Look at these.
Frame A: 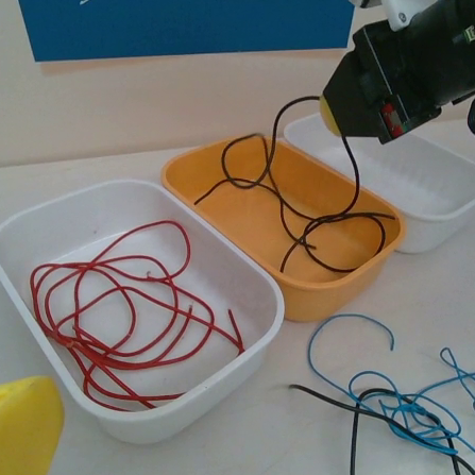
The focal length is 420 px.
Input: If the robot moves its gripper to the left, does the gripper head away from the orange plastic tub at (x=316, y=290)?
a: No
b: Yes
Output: b
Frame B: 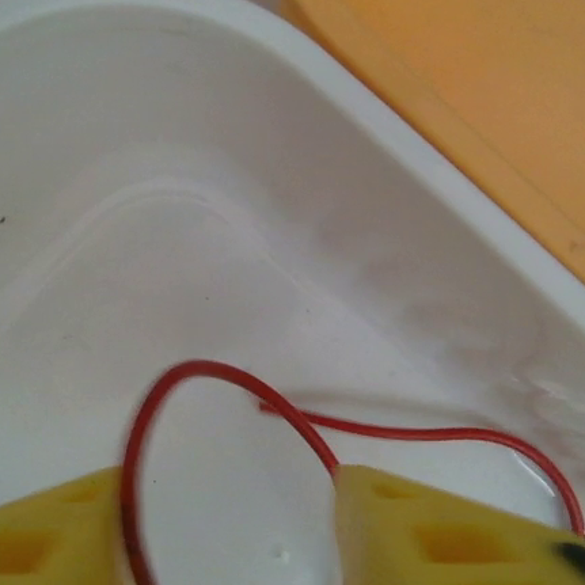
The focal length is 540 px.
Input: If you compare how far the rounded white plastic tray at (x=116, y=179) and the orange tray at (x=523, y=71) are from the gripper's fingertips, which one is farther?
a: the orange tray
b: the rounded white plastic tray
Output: a
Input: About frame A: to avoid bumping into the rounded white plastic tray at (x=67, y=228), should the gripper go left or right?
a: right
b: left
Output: a
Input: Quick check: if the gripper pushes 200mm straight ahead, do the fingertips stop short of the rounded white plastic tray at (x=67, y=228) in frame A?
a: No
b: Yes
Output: b
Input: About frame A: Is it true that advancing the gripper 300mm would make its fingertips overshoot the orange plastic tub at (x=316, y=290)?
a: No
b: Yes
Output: b
